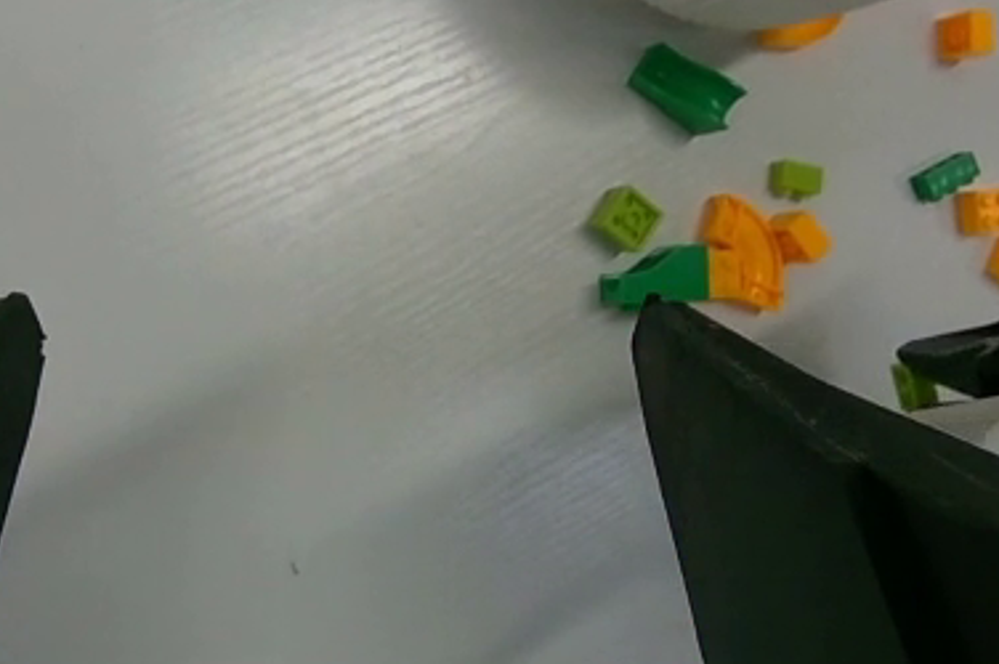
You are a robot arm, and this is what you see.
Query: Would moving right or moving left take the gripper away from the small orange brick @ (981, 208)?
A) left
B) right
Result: A
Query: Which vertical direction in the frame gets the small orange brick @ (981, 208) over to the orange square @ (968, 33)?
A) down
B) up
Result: B
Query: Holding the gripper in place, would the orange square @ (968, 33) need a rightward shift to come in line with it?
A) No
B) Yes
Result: A
